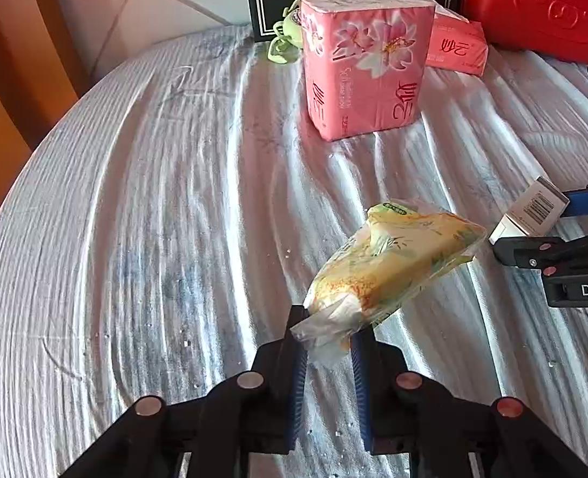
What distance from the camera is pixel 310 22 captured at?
183 mm

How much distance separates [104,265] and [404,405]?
8.82 inches

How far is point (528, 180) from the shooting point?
22.2 cm

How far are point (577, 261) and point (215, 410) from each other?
16.6 cm

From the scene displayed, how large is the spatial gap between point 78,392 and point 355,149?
269 millimetres

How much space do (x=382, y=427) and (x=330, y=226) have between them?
157 millimetres

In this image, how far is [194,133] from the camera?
28.8 cm

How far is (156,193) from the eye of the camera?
252 millimetres

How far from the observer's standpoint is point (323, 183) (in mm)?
235

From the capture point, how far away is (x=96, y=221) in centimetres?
24.1

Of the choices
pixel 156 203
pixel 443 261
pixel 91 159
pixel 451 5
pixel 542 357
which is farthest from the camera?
pixel 451 5

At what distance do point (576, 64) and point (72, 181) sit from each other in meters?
0.76

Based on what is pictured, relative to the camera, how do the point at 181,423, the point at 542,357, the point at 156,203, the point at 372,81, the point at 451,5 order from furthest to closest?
the point at 451,5 > the point at 156,203 > the point at 372,81 > the point at 542,357 > the point at 181,423

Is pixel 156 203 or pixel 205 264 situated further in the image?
pixel 156 203

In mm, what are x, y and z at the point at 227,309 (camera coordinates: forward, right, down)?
(190, -40, 42)

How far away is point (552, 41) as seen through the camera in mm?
316

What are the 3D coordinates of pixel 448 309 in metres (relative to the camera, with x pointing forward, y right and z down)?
(0.173, 0.089, 0.041)

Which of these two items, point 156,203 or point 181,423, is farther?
point 156,203

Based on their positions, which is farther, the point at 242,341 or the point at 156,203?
the point at 156,203

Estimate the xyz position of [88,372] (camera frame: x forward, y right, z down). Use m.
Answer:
(0.174, -0.136, 0.086)

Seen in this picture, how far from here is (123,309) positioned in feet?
0.65

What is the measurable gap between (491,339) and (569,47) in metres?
0.50

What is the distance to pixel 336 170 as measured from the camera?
9.47 inches
